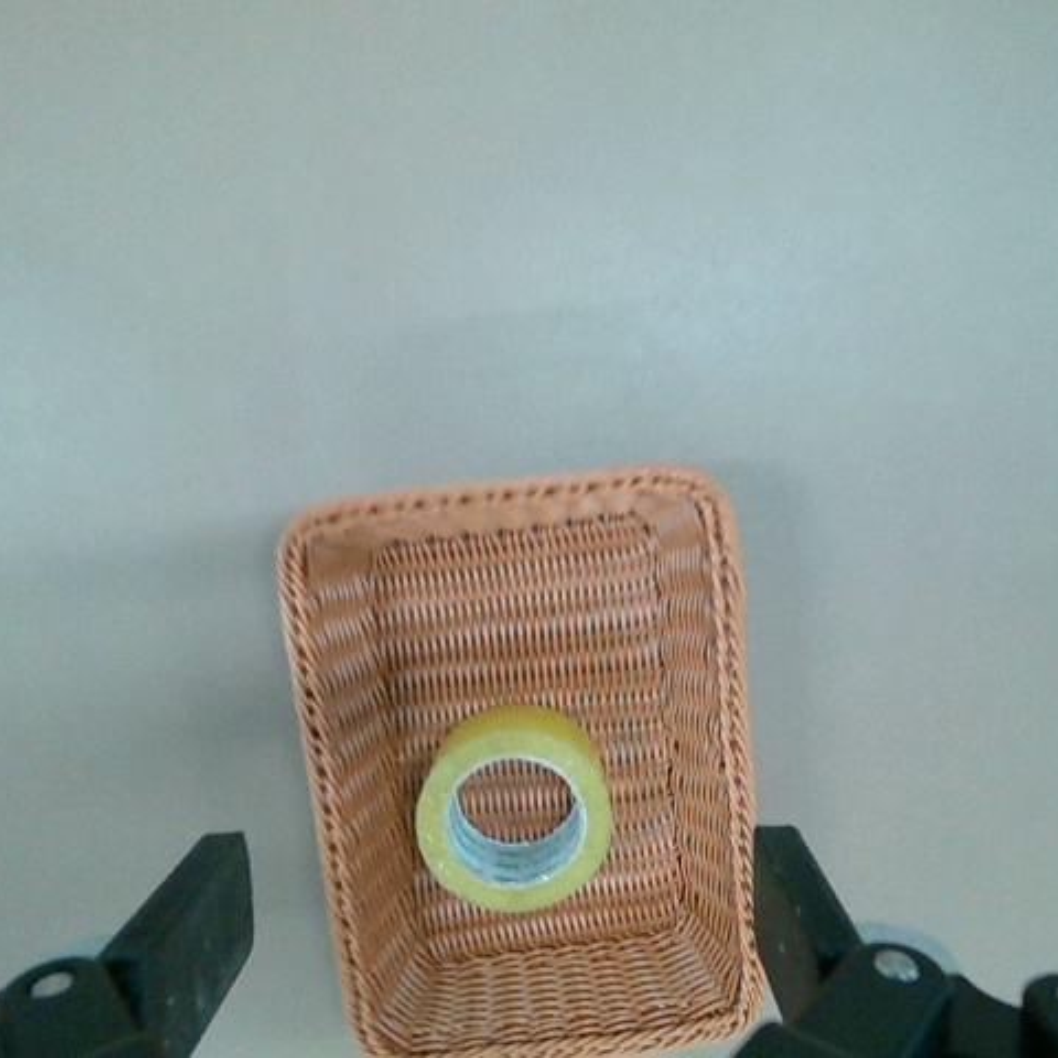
Does the tape at (501, 876) have a width larger than 200 mm? True or false?
False

